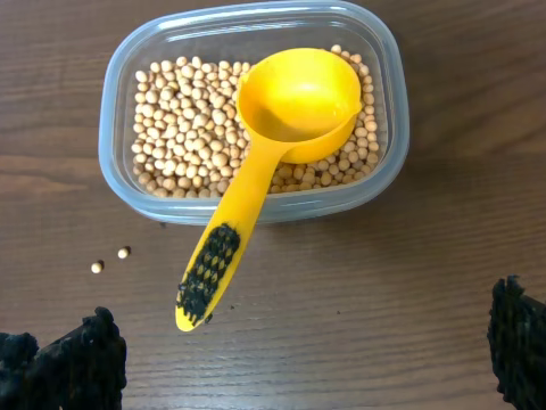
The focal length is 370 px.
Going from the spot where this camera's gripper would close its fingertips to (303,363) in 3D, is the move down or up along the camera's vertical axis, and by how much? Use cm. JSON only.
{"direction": "down", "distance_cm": 6.3}

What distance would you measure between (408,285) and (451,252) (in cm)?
3.5

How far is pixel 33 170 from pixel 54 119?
4.2cm

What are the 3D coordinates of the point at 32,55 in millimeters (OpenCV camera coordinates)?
(-195, -121, 307)

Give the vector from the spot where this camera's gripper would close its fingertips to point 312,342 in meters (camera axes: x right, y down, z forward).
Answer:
(0.020, 0.051, 0.133)

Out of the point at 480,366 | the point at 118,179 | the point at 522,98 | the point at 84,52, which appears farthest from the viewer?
the point at 84,52

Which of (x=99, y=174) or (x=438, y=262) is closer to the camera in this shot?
(x=438, y=262)

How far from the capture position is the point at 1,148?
0.289 metres

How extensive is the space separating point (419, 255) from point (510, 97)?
0.131 metres

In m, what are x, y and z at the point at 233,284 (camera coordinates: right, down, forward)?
(-0.025, 0.052, 0.243)

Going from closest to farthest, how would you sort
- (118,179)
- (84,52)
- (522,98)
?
(118,179) → (522,98) → (84,52)

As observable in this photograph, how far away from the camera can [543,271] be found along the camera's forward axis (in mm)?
220

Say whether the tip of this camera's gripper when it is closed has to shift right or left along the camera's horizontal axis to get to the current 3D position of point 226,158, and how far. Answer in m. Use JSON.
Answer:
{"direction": "left", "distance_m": 0.030}

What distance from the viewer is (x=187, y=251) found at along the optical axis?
0.252m

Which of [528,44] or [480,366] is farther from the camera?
[528,44]

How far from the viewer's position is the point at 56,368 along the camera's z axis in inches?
3.00

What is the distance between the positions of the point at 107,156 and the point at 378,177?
13.7cm

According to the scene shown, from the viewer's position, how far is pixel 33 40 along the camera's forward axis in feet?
1.017

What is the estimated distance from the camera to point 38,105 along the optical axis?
29.4 centimetres

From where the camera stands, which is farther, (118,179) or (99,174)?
(99,174)

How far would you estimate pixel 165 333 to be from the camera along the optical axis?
241mm

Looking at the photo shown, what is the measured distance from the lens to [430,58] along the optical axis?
0.861ft

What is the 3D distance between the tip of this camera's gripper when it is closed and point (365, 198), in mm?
97

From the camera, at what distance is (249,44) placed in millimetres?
219

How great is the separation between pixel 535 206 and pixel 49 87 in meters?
0.365

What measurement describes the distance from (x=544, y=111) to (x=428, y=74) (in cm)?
8.3

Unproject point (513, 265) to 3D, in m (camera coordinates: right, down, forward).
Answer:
(0.152, 0.038, 0.223)
